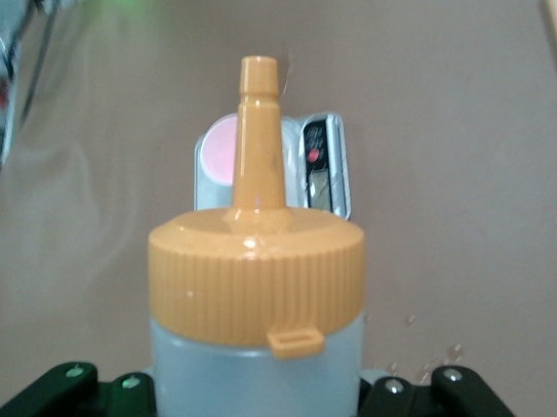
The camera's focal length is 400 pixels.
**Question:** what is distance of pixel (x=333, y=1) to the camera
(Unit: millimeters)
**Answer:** 554mm.

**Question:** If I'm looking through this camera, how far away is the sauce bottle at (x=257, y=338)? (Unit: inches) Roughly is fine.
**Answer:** 3in.

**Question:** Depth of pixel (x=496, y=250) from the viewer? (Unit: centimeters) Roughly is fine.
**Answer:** 41cm.

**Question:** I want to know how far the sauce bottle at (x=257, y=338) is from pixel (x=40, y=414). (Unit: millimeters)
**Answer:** 53mm.

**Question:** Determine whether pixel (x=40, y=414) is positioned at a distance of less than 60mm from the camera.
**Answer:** No.

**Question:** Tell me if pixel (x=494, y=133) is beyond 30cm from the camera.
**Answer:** Yes.

